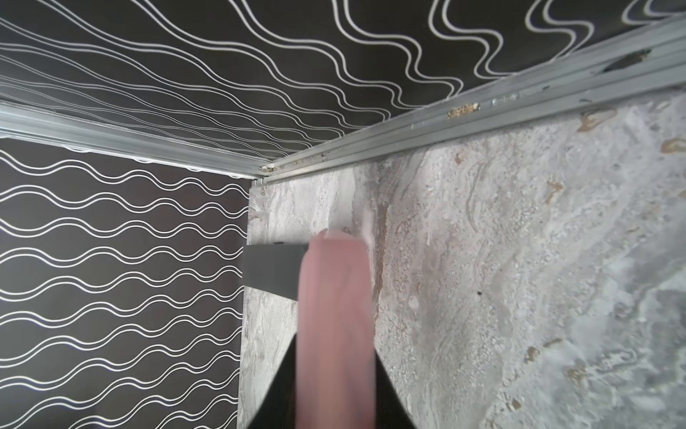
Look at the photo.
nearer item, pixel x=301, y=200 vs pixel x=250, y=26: Pixel x=250, y=26.
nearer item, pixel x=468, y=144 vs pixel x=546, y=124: Pixel x=546, y=124.
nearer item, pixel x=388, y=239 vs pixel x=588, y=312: Pixel x=588, y=312.
